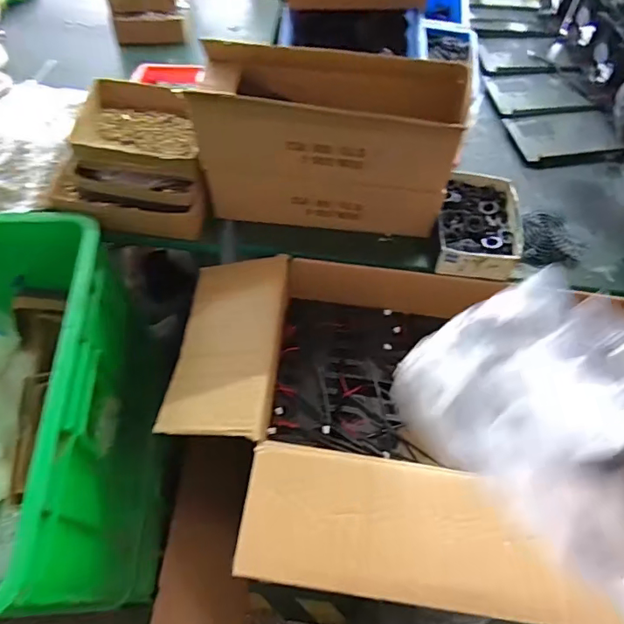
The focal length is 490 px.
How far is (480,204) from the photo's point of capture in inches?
28.97

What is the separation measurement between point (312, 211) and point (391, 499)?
398mm

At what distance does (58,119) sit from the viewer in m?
0.746

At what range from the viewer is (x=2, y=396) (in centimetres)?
90.3

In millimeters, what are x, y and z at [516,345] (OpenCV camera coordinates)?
(172, 28, 415)

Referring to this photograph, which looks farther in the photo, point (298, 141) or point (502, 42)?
point (502, 42)

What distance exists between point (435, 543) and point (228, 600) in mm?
697

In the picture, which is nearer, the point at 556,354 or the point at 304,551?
the point at 556,354

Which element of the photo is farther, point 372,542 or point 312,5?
point 312,5

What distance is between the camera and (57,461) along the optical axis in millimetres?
546

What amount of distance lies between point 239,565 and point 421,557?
0.643 ft

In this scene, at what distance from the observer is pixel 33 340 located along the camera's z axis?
2.760 ft

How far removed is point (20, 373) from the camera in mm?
939

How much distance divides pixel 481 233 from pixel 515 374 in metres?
0.360

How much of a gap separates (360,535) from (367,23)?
2.386ft

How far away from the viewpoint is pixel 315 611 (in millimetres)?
1097

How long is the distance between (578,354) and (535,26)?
971 mm

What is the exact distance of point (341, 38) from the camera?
2.516 ft

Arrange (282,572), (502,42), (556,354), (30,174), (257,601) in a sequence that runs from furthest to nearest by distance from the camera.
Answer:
(257,601) > (502,42) > (30,174) > (282,572) > (556,354)

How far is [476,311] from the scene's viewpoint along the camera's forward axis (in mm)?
423

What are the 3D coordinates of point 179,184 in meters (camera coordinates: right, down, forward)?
(-0.183, -0.175, 0.680)

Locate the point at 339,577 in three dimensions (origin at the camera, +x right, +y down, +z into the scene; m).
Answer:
(0.029, 0.278, 0.518)

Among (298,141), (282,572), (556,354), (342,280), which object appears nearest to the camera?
(556,354)
